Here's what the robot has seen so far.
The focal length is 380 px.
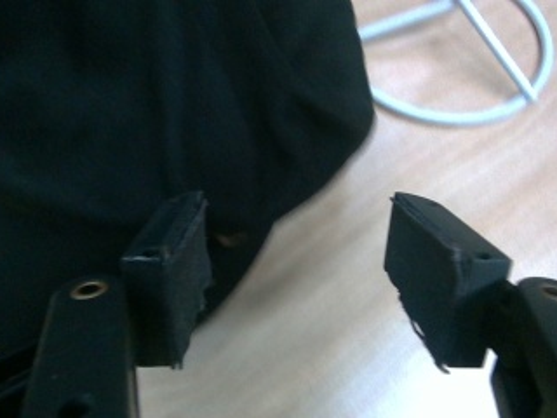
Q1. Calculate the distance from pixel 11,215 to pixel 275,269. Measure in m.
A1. 0.126 m

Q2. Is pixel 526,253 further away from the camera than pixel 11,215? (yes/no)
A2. yes

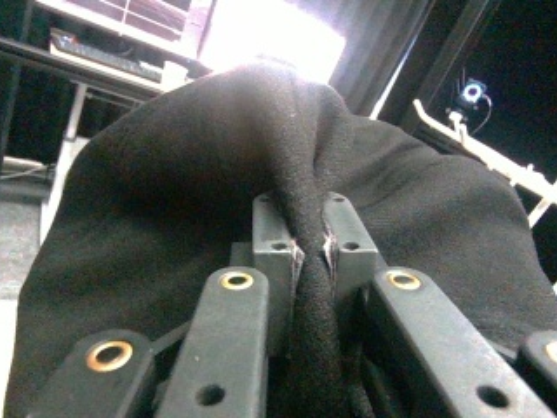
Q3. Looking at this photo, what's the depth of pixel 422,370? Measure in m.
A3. 0.055 m

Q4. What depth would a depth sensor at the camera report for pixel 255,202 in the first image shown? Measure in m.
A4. 0.183 m

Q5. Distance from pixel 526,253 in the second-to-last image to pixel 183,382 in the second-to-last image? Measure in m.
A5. 0.183 m

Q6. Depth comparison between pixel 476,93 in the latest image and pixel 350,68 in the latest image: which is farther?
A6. pixel 350,68 in the latest image

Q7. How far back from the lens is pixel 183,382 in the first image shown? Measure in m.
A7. 0.173 m

